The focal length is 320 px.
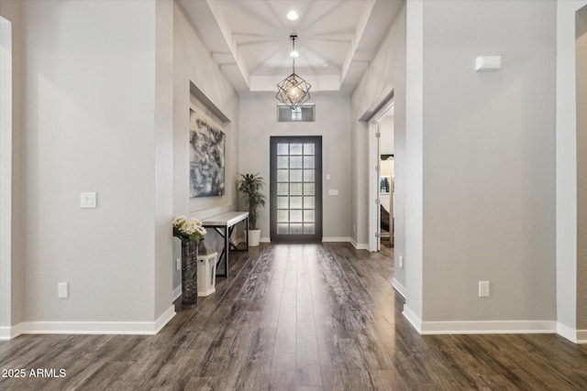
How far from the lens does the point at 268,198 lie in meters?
6.71

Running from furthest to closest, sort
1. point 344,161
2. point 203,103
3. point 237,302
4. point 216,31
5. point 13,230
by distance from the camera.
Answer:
point 344,161
point 203,103
point 216,31
point 237,302
point 13,230

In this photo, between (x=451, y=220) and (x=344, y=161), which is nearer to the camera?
(x=451, y=220)

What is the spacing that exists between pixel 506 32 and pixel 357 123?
3458 mm

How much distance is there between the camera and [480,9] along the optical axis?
96.7 inches

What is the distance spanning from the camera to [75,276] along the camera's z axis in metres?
2.47

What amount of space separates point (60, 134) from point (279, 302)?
7.60ft

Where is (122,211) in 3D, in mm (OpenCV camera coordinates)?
(-1311, 127, 2463)

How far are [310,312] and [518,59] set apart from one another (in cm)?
263

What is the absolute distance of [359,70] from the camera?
16.8 feet

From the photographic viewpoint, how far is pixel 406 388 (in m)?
1.74

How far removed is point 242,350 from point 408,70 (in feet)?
8.45

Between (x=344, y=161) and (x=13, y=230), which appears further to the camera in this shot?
(x=344, y=161)

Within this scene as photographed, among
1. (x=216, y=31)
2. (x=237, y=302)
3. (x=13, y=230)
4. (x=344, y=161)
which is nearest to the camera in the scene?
(x=13, y=230)

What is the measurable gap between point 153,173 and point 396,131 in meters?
2.55

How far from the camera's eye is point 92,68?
247 cm

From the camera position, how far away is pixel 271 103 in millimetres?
6625

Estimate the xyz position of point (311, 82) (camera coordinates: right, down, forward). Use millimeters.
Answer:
(341, -2148, 6121)

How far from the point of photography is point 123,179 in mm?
2463

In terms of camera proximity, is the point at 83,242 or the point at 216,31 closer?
the point at 83,242

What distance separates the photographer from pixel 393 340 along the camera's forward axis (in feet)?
7.59

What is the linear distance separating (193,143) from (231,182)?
2.12 metres

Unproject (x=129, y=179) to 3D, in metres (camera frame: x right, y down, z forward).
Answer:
(-1.25, -0.12, 2.46)
